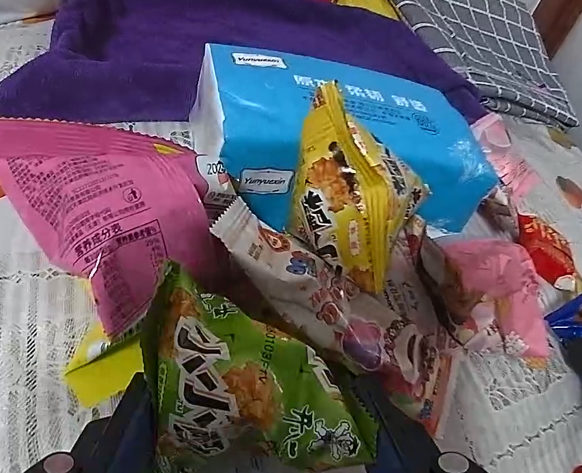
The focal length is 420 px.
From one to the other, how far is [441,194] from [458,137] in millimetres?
35

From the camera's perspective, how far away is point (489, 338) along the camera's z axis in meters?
0.182

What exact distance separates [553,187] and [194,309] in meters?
0.400

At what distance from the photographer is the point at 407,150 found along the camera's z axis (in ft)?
0.621

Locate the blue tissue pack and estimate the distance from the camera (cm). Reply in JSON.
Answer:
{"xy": [262, 115], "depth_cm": 17.1}

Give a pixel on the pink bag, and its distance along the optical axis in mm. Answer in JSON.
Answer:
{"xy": [99, 205], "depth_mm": 118}

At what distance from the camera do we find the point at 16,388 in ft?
0.395

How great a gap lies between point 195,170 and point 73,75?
125 millimetres

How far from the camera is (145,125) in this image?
0.771ft

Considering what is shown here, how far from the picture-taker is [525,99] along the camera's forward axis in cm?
44.5

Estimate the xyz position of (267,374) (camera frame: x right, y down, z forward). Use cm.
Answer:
(-0.6, 3.4, 10.0)

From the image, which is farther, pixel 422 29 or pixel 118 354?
pixel 422 29

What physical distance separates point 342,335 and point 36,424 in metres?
0.112

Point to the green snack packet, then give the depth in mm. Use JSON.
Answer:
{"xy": [249, 389], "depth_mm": 98}

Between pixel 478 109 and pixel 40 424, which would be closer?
pixel 40 424

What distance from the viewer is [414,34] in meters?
0.417

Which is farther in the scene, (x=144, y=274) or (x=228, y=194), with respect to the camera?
(x=228, y=194)

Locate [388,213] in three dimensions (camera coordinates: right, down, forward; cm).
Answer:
(3.1, -0.8, 13.3)

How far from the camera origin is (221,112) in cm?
16.8

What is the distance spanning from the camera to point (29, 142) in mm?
126
